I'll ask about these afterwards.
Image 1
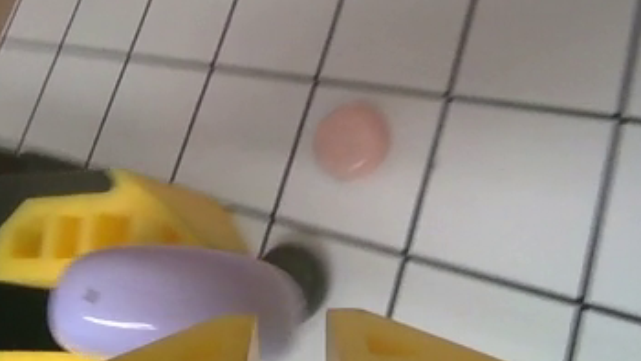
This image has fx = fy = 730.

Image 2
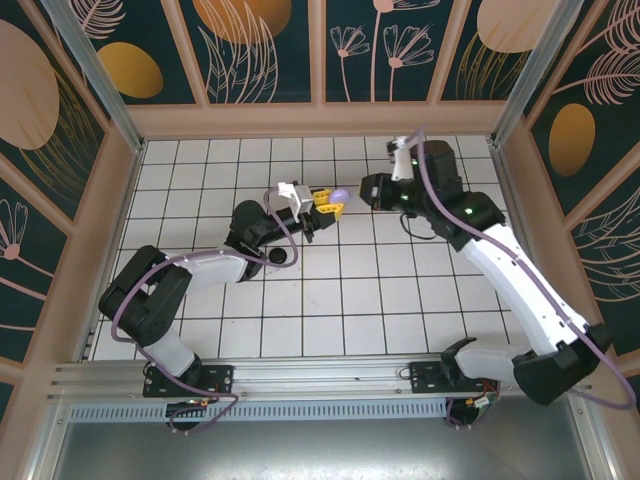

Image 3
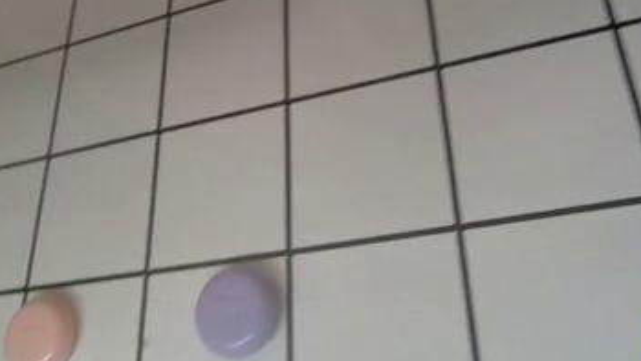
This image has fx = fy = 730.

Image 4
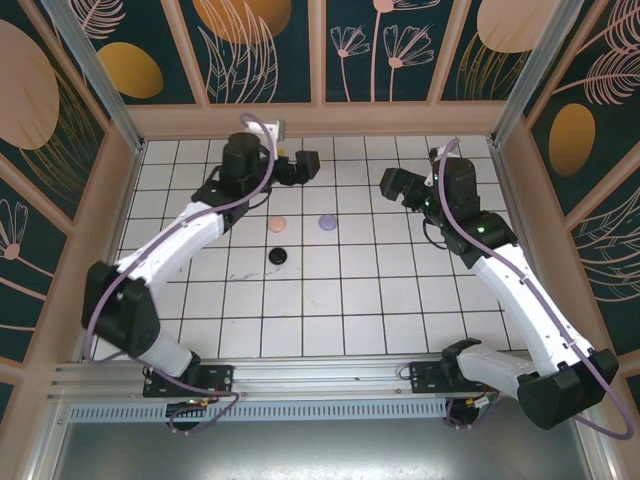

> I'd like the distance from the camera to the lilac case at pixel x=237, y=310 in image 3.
The range from the camera to the lilac case at pixel x=237, y=310 in image 3 is 41.3 centimeters.
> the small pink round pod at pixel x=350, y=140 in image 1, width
The width of the small pink round pod at pixel x=350, y=140 in image 1 is 5.5 centimeters.
